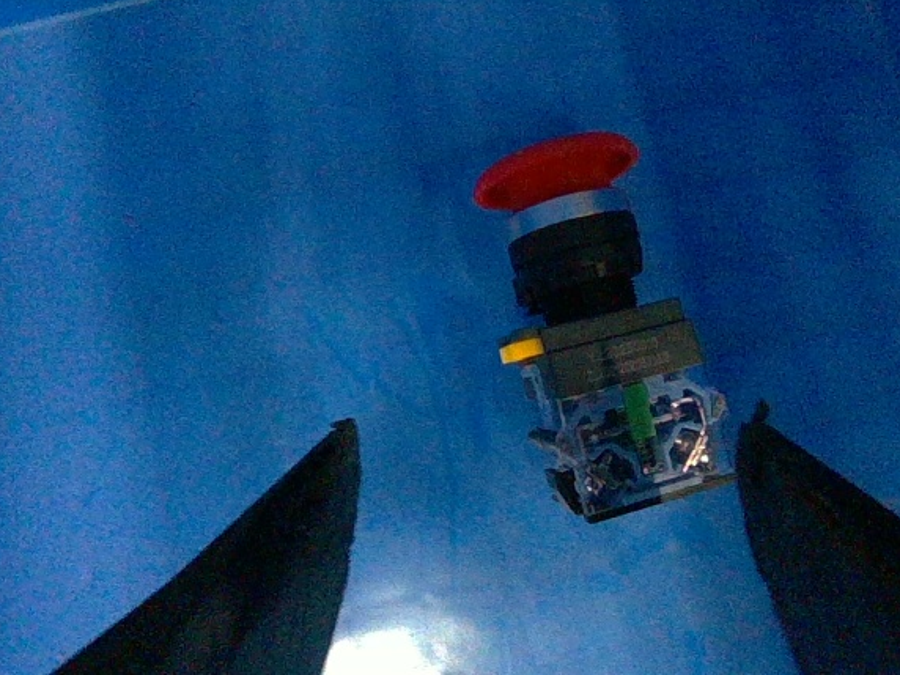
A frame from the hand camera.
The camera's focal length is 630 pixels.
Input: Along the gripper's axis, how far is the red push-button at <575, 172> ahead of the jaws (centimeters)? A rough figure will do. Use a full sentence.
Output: Ignoring sideways offset, the red push-button at <575, 172> is ahead of the fingertips along the approach axis by 7 centimeters.
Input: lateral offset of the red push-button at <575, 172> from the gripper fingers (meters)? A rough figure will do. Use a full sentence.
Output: To be in line with the red push-button at <575, 172>, the fingertips should slide 0.01 meters to the right.
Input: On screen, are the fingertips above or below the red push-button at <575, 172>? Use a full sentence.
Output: In the image, the fingertips are below the red push-button at <575, 172>.
